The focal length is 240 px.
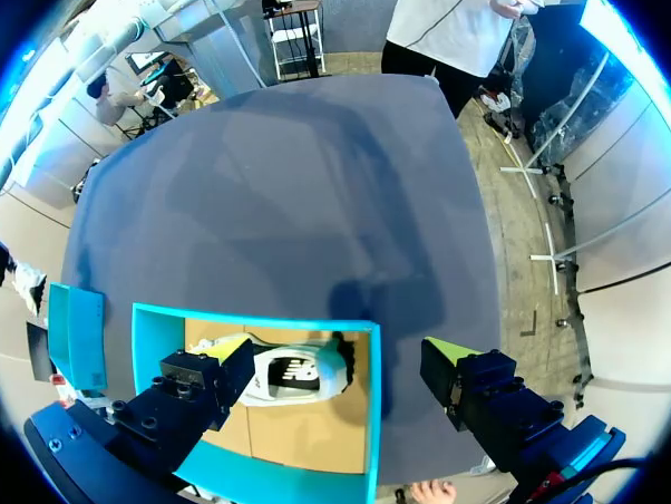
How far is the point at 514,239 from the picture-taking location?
3.673ft

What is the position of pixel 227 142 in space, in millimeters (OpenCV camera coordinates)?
(-278, -283, 516)

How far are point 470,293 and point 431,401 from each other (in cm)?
19.8

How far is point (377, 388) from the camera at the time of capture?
20.8cm

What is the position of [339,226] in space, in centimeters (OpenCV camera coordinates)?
(0.7, -4.4, 41.4)

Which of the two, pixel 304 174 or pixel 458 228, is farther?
pixel 304 174

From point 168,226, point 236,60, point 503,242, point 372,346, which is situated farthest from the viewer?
point 503,242

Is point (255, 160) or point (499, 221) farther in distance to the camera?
point (499, 221)

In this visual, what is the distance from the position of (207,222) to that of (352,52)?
2.398 m

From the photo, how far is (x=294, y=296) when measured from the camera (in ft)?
1.273

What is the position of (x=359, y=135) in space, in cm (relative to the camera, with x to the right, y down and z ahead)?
(5.2, -25.4, 46.9)

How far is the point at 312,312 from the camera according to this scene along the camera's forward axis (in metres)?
0.377

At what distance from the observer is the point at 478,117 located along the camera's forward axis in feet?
4.607

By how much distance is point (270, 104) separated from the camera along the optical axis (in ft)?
1.770

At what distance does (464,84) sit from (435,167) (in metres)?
0.557

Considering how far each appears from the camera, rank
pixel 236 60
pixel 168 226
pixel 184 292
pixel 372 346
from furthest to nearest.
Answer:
pixel 236 60
pixel 168 226
pixel 184 292
pixel 372 346

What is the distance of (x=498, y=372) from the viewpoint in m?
0.062

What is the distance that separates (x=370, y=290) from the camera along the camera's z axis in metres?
0.377

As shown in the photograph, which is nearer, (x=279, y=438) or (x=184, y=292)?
(x=279, y=438)

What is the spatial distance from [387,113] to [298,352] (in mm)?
531

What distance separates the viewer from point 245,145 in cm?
50.2

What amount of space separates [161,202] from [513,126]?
2.179 metres

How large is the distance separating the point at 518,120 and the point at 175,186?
223.4cm
